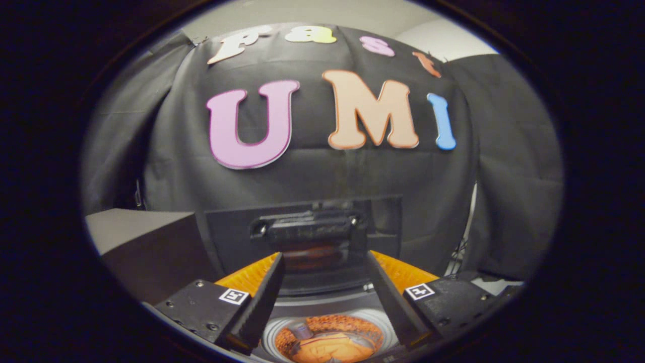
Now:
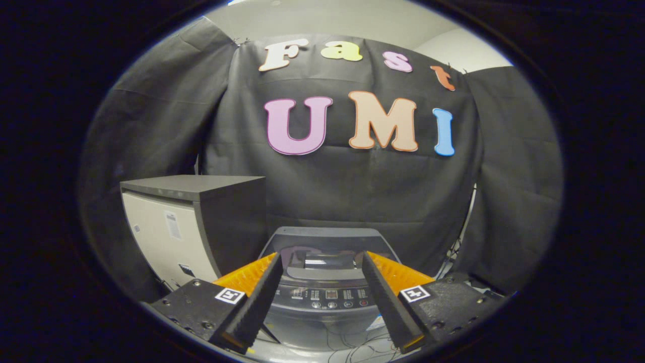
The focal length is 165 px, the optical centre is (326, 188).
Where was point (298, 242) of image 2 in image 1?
hidden
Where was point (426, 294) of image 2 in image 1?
on the gripper
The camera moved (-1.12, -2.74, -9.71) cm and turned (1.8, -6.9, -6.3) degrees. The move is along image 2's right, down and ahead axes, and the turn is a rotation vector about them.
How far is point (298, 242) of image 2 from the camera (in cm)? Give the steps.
In image 1: hidden, so can't triangulate
Depth by eye ~ 46.4 cm
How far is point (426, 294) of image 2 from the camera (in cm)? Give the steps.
In image 1: it moves with the camera, so can't triangulate
Depth by eye ~ 5.7 cm
